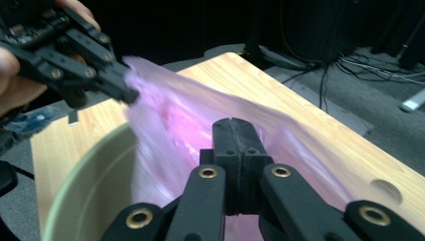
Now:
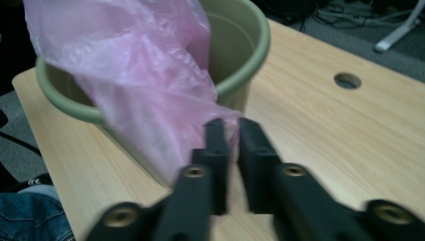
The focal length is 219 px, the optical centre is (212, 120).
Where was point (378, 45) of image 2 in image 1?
[405, 104]
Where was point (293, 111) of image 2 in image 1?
hidden
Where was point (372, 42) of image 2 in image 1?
[398, 99]
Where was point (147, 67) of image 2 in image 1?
out of view
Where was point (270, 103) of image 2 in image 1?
hidden
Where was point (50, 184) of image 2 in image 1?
out of view
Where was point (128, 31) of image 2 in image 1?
out of view
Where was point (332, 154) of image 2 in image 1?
out of view
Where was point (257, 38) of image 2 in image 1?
hidden
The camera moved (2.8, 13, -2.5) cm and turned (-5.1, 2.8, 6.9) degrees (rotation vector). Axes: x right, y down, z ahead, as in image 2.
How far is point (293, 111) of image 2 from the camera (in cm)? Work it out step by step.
Same point in image 1: hidden, so can't triangulate
Depth: about 38.6 cm
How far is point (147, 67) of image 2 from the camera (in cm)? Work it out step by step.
Same point in image 1: out of view, so can't triangulate
Depth: about 11.6 cm
